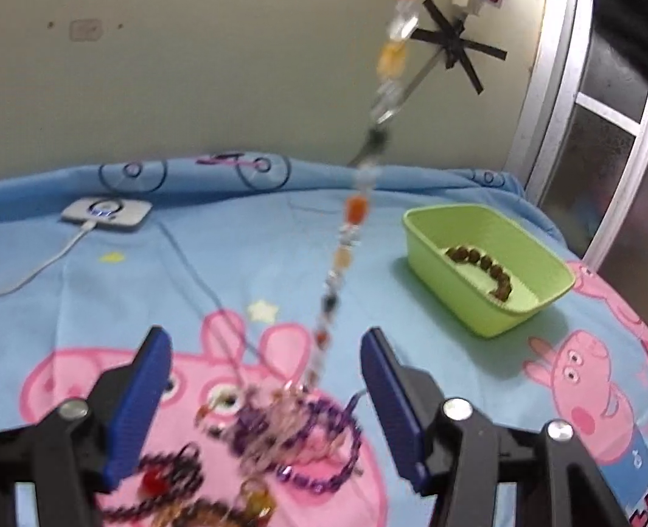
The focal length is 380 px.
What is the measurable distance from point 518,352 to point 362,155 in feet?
1.16

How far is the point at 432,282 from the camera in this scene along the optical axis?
0.37 meters

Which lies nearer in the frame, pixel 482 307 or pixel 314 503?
pixel 314 503

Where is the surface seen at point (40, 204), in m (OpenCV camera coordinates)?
(-0.317, -0.066, 0.331)

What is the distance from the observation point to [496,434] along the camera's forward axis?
0.07m

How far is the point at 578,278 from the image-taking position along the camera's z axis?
0.46 metres

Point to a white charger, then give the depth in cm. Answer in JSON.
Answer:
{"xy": [106, 214], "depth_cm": 35.0}

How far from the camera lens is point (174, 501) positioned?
0.549 ft

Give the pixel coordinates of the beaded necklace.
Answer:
(382,88)

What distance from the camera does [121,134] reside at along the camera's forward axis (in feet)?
1.19

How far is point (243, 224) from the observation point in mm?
403

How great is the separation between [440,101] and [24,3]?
1.925 ft

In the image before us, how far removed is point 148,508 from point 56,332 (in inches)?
6.16

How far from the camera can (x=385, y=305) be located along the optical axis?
0.35m

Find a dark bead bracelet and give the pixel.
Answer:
[161,478]

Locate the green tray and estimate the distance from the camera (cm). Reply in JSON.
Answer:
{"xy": [539, 283], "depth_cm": 40.1}

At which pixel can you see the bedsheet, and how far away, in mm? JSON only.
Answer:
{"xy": [15, 301], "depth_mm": 238}

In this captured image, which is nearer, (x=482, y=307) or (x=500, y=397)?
(x=500, y=397)

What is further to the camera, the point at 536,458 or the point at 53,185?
the point at 53,185

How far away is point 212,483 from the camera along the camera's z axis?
184 millimetres

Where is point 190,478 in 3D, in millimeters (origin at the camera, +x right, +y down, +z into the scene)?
(-72, 126, 181)

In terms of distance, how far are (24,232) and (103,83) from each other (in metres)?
0.19
